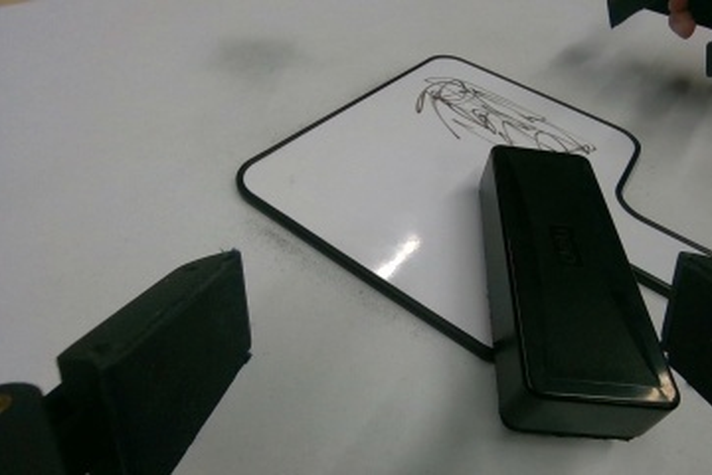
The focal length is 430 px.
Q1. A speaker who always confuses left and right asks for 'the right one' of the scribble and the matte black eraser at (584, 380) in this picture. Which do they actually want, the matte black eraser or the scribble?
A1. the scribble

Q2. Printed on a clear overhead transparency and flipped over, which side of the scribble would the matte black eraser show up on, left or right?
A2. left

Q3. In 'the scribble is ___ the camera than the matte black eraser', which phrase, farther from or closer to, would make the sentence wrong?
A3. closer to

